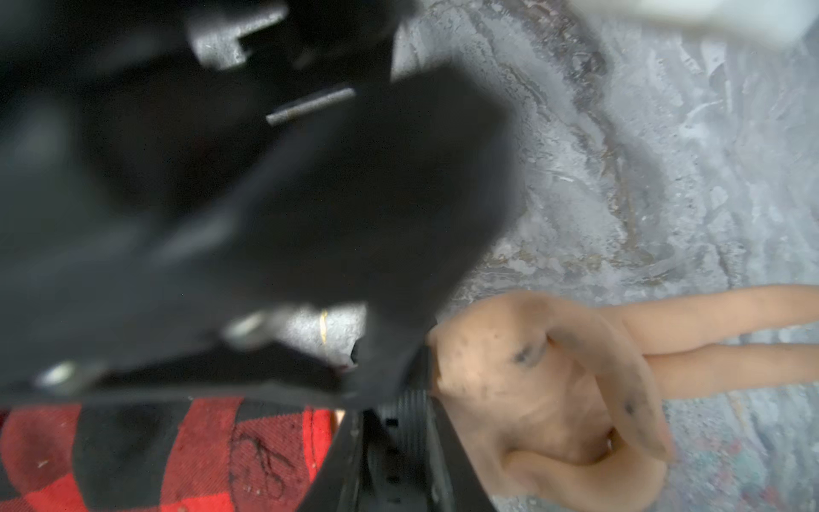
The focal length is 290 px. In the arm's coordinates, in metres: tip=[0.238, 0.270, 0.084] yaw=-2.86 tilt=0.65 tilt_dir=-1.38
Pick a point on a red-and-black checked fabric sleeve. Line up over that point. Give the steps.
Red-and-black checked fabric sleeve: at (214, 454)
Going straight down, the gripper lands at: (399, 414)
Offset right in the image: about -0.076 m
Offset up in the image: about -0.026 m
Image right, in the arm's axes = (cos(yaw), sin(yaw)) = (cos(-2.86), sin(-2.86)) = (-0.961, -0.278)
Image up, in the arm's axes = (-sin(yaw), cos(yaw)) = (0.278, -0.961)
Move = offset right * image right + offset up * image up = -0.076 * (-0.961, -0.278) + (-0.026) * (0.278, -0.961) = (0.066, 0.046) m
Target = tip + move = (0.238, 0.270) + (0.066, 0.046) = (0.304, 0.316) m
Length of the move = sqrt(0.066^2 + 0.046^2) = 0.080 m
Lined up already (within 0.02 m)? 0.080 >= 0.02, so no
